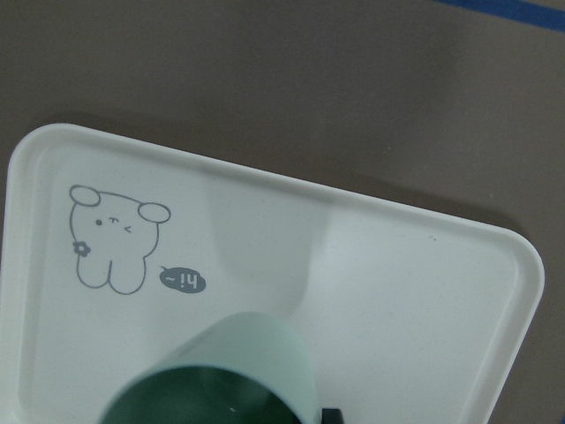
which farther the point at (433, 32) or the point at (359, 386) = The point at (359, 386).
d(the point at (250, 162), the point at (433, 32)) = 12 cm.
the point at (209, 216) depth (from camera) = 24 cm.
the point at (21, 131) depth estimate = 23 cm.
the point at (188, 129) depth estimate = 23 cm.
